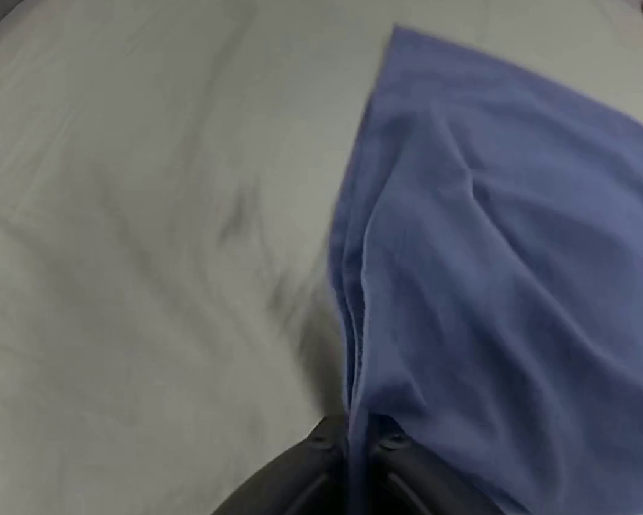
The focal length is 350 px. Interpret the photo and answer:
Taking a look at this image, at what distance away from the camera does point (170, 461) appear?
119 millimetres

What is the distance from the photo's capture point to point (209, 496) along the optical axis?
0.114 meters

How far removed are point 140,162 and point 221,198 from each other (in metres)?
0.062

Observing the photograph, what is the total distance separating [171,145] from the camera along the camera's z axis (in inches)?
7.30

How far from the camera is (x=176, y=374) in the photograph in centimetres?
13.5

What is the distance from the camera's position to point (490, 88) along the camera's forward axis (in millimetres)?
206

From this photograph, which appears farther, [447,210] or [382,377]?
[447,210]

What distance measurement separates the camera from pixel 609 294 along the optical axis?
0.143 m

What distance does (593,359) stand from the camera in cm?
13.0

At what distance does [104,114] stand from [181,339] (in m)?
0.173

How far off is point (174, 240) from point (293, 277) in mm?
62

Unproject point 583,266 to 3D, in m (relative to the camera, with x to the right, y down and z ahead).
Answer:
(0.139, 0.004, 0.150)

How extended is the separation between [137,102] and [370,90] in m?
0.158

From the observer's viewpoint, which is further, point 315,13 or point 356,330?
point 315,13

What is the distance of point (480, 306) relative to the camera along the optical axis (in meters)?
0.143

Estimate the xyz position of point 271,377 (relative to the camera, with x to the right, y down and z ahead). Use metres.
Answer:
(-0.021, 0.049, 0.135)

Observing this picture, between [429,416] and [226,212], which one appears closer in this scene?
[429,416]

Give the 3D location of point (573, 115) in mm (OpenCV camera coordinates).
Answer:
(183, -109, 198)

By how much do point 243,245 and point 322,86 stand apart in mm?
119

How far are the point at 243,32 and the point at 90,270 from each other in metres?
0.209

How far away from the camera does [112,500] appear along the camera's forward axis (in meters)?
0.109
